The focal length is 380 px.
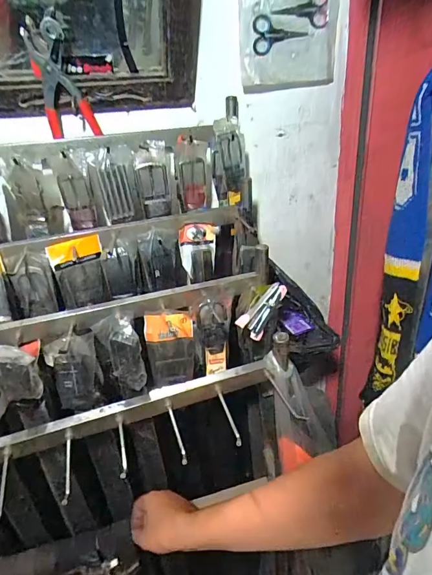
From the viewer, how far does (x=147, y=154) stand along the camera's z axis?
0.65m

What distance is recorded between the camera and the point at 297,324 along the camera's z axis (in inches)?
28.94

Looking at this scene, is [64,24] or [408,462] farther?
[64,24]

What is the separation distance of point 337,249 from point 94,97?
62.7 cm

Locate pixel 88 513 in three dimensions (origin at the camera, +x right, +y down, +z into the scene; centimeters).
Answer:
(-21.6, 38.4, 64.3)

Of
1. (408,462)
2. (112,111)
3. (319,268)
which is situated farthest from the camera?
(319,268)

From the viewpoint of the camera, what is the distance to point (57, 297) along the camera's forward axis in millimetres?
632

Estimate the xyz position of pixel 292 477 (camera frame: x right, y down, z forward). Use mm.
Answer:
(93, 231, 459)

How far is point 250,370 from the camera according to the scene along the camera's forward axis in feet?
1.80

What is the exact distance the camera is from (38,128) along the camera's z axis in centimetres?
67.9

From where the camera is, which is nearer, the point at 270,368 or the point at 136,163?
the point at 270,368

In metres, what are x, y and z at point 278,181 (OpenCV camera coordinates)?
(0.135, -0.229, 0.820)

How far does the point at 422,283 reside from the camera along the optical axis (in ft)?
1.92

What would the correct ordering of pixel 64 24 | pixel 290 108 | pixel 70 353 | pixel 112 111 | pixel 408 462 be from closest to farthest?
pixel 408 462
pixel 70 353
pixel 64 24
pixel 112 111
pixel 290 108

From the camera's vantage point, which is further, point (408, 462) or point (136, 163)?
point (136, 163)

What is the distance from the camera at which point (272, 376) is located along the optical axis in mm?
548

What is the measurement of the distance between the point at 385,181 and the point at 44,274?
0.79m

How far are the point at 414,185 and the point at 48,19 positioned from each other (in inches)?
23.08

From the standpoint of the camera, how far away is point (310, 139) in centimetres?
80.7

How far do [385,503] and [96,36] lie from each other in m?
0.77

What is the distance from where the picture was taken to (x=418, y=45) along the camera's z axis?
2.626ft

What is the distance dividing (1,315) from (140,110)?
0.43 m

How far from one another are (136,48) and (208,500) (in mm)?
1279
